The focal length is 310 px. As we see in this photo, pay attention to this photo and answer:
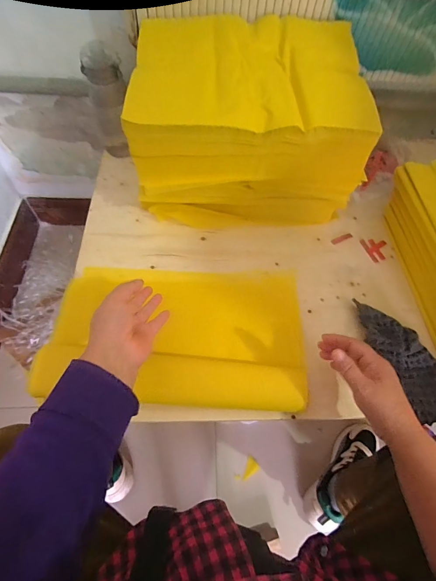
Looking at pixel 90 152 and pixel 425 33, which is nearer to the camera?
pixel 425 33

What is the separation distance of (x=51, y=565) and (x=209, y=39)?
0.68 metres

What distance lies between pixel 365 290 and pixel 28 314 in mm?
889

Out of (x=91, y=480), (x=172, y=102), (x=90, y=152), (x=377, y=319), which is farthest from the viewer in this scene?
(x=90, y=152)

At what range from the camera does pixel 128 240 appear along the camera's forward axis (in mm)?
569

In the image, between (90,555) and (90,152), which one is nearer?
(90,555)

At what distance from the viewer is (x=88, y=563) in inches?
13.16

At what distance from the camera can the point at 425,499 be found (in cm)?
30.7

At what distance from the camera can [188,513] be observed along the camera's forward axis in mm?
366

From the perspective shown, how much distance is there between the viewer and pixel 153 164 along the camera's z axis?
467 mm

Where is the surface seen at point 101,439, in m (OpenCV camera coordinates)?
(-0.104, 0.132, 0.276)

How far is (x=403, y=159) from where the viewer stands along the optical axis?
2.176 ft

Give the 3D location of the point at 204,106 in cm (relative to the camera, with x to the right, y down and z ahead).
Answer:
(-1.9, -25.7, 43.6)

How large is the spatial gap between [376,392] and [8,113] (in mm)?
991

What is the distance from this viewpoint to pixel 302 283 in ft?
1.78

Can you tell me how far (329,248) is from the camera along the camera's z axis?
578mm

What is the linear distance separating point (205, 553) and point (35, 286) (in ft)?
2.89

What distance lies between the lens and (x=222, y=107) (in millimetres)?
438

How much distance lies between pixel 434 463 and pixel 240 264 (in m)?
0.36

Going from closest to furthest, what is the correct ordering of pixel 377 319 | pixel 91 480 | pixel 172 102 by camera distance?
1. pixel 91 480
2. pixel 172 102
3. pixel 377 319

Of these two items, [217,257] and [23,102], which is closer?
[217,257]

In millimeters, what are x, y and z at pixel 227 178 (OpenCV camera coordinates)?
(15, -181, 501)

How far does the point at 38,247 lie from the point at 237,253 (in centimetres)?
78.7
